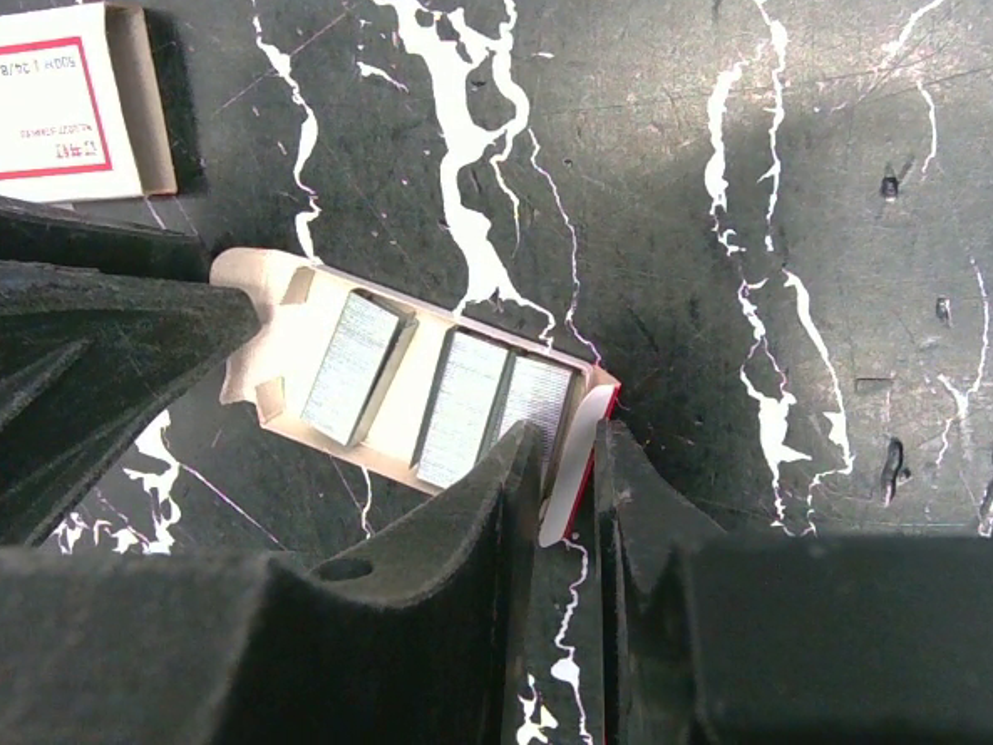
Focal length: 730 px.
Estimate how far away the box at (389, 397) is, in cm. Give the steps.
Real size: about 4.0 cm
Edges: (363, 465), (427, 304)
Size in pixels = sqrt((427 - 363)^2 + (465 - 304)^2) = 173 px
Distance = focal length * real size / size in pixels = 730 * 4.0 / 173 = 16.9 cm
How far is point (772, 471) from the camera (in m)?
0.154
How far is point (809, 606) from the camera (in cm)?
3.2
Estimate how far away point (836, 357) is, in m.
0.146
